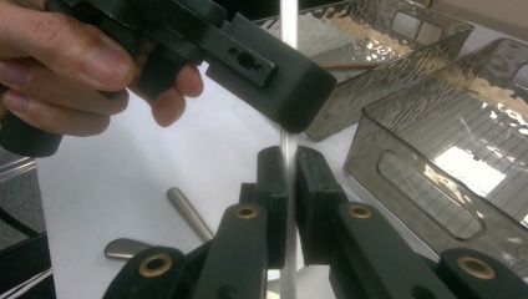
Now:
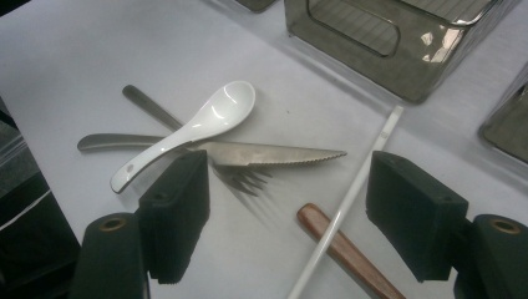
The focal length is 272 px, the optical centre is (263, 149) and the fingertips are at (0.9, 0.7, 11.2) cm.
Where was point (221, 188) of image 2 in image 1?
out of view
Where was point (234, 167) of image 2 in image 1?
out of view
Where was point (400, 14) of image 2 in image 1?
[489, 214]
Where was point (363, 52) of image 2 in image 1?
[431, 223]
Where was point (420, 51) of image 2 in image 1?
[503, 250]
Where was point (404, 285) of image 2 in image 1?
out of view
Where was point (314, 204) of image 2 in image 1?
out of view
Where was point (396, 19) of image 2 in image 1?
[484, 216]
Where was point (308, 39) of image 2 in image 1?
[367, 186]
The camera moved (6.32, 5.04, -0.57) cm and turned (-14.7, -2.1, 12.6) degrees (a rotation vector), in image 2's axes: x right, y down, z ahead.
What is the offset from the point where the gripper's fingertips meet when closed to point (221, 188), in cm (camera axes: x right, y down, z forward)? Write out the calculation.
Match in image 1: out of view, so can't triangulate
Depth ≈ 20.9 cm
Right of the camera = (x - centre x) · depth / focal length = (221 - 263) · 20.9 / 272 = -3.2 cm
Down from the camera = (y - centre y) · depth / focal length = (188 - 149) · 20.9 / 272 = 3.0 cm
From the fingertips = (right, down, depth) - fingertips = (-3.2, 3.0, 20.9) - (0.9, 0.7, 11.2) = (-4.1, 2.3, 9.7) cm
Between the fingers? no
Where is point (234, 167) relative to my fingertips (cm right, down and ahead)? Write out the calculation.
Match in image 1: out of view, so can't triangulate
Depth ≈ 20.5 cm
Right of the camera = (x - centre x) · depth / focal length = (234 - 263) · 20.5 / 272 = -2.2 cm
Down from the camera = (y - centre y) · depth / focal length = (167 - 149) · 20.5 / 272 = 1.4 cm
From the fingertips = (right, down, depth) - fingertips = (-2.2, 1.4, 20.5) - (0.9, 0.7, 11.2) = (-3.1, 0.7, 9.3) cm
Between the fingers? no
